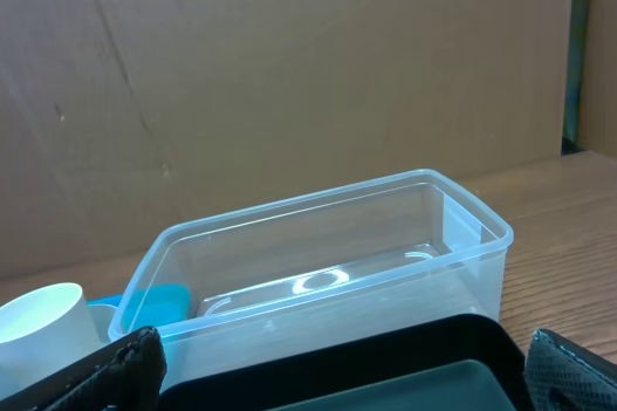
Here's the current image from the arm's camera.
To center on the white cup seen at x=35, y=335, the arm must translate left.
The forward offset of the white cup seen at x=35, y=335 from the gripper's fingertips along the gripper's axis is 15.1cm.
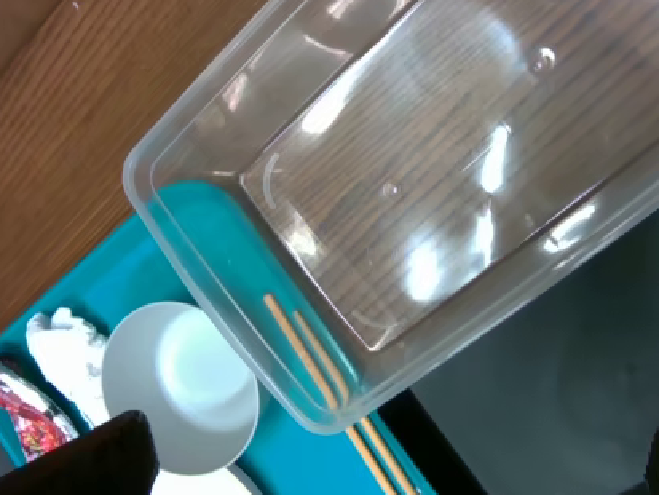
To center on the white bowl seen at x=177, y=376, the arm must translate left.
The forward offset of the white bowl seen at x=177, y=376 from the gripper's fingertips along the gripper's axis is 23.4cm.
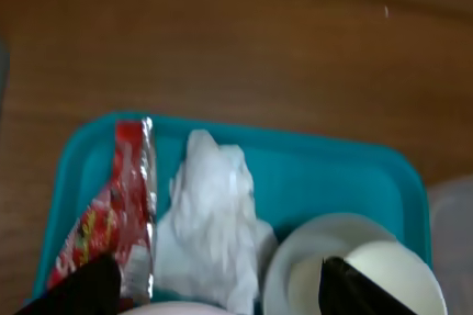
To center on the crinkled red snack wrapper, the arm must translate left.
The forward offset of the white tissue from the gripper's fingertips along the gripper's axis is 12.4cm.
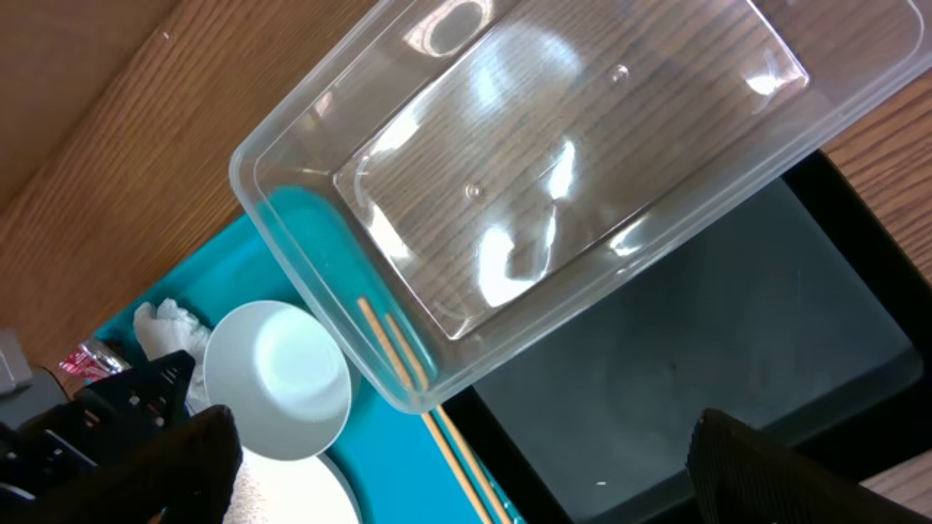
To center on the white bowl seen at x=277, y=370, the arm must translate left.
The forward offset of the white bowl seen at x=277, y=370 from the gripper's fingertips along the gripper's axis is 24.1cm.
